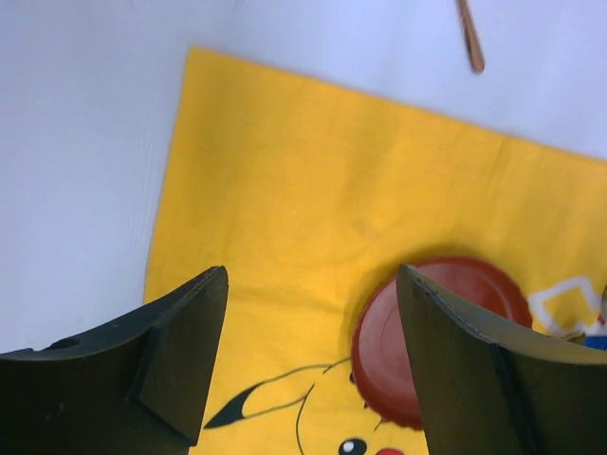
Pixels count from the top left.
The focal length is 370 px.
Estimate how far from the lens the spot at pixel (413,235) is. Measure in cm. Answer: About 32.6 centimetres.
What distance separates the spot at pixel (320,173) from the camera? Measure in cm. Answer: About 30.6 centimetres.
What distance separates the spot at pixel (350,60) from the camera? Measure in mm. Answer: About 290 millimetres.
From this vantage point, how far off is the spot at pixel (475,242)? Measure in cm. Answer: About 33.2 centimetres.
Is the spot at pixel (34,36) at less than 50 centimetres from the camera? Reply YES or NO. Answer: YES.
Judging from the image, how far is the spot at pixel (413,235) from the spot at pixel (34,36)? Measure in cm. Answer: About 33.0 centimetres.
